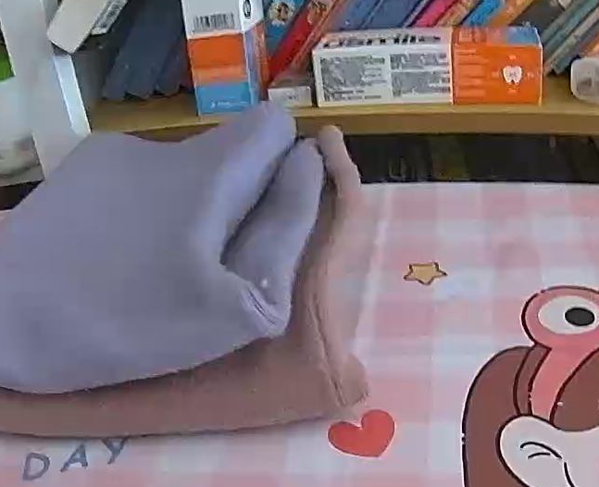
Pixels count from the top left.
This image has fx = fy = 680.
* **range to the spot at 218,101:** 47 centimetres
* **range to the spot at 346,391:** 24 centimetres
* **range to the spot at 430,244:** 36 centimetres
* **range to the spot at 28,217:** 35 centimetres
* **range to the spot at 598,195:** 38 centimetres
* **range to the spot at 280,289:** 25 centimetres
